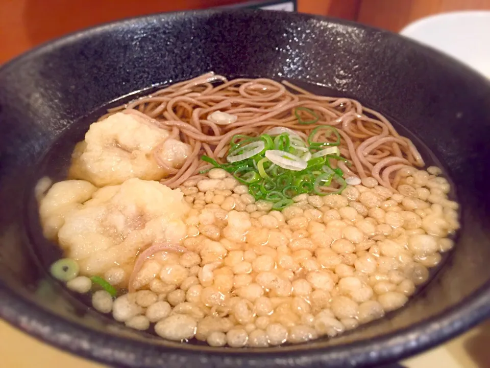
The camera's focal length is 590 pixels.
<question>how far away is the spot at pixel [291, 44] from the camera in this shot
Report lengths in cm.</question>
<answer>28.3 cm</answer>
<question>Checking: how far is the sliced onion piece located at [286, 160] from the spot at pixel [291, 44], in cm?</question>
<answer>8.1 cm</answer>
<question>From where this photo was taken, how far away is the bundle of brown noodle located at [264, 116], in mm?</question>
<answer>263 mm</answer>
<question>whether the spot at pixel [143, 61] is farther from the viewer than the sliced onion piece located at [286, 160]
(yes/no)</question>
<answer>yes</answer>
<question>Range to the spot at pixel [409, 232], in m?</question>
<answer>0.212 m</answer>
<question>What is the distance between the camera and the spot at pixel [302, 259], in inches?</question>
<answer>8.0 in</answer>
